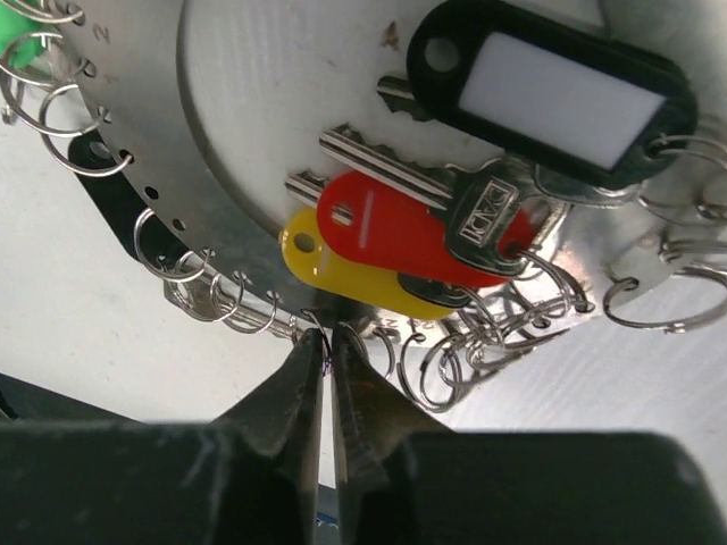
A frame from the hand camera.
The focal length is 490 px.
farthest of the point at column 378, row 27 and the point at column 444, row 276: The point at column 444, row 276.
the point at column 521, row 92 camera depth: 81 mm.
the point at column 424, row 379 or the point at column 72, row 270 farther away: The point at column 72, row 270.
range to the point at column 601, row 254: 102 mm.
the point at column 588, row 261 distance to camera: 104 mm.
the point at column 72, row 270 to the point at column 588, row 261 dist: 169 mm.
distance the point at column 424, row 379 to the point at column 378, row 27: 100 mm.
